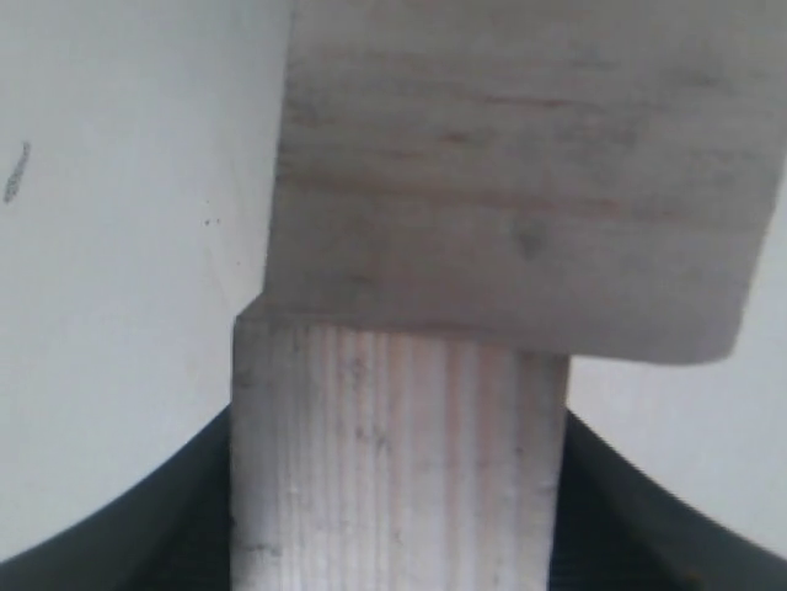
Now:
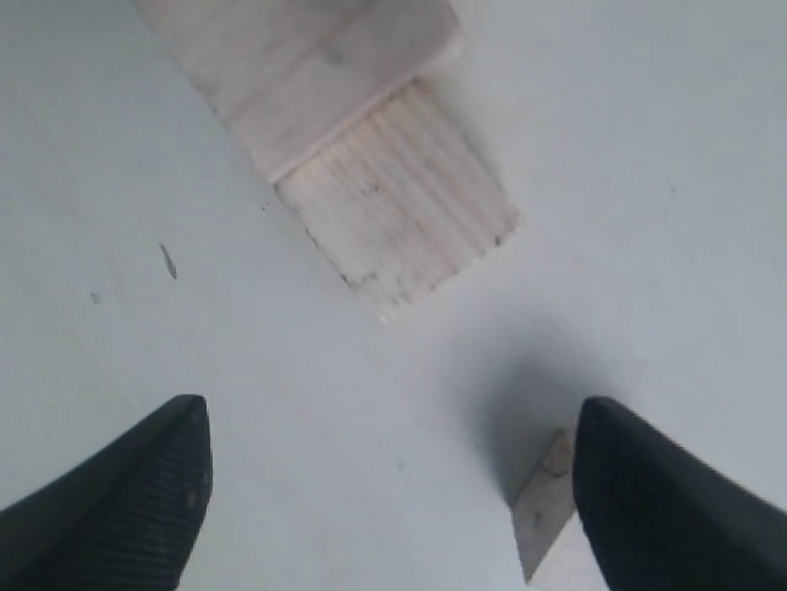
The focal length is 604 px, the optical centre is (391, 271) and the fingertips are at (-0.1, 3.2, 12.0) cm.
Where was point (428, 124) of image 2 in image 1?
[525, 416]
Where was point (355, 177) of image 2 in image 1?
[366, 401]
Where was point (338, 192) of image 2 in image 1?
[322, 398]
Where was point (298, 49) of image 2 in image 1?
[492, 181]
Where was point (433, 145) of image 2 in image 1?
[508, 449]
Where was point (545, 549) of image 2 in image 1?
out of view
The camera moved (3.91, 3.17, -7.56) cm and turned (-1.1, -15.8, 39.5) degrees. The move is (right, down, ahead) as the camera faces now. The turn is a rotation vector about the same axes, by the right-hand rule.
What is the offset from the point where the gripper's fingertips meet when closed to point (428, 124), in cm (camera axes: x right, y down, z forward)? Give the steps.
Match in image 1: (525, 416)
Lens distortion: small
Without the rotation = (525, 416) rotated by (1.1, 15.8, -39.5) degrees = (771, 229)
Shift in x = 771 - 428 = 343 px
Pixels from centre = 771 - 391 = 380 px
Depth = (focal length × move right - pixels from centre × move ahead) / shift = (604 × 3.91 - 380 × (-7.56)) / 343 = (2361.64 - (-2872.8)) / 343 = 5234.44 / 343 = 15.3 cm
Right of the camera = (x - centre x) × depth / focal length = (428 - 391) × 15.3 / 604 = 0.9 cm
Down from the camera = (y - centre y) × depth / focal length = (124 - 271) × 15.3 / 604 = -3.7 cm
Offset = (right, down, depth) - fingertips = (0.9, -3.7, 15.3) - (-0.1, 3.2, 12.0) = (1.0, -6.9, 3.3) cm
Between the fingers? no
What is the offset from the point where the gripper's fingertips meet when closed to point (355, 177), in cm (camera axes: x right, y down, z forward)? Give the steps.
Match in image 1: (366, 401)
Lens distortion: small
Without the rotation = (366, 401) rotated by (1.1, 15.8, -39.5) degrees = (612, 324)
Shift in x = 612 - 355 = 257 px
Pixels from centre = 612 - 391 = 221 px
Depth = (focal length × move right - pixels from centre × move ahead) / shift = (604 × 3.91 - 221 × (-7.56)) / 257 = (2361.64 - (-1670.76)) / 257 = 4032.4 / 257 = 15.7 cm
Right of the camera = (x - centre x) × depth / focal length = (355 - 391) × 15.7 / 604 = -0.9 cm
Down from the camera = (y - centre y) × depth / focal length = (177 - 271) × 15.7 / 604 = -2.4 cm
Offset = (right, down, depth) - fingertips = (-0.9, -2.4, 15.7) - (-0.1, 3.2, 12.0) = (-0.8, -5.6, 3.7) cm
Between the fingers? no
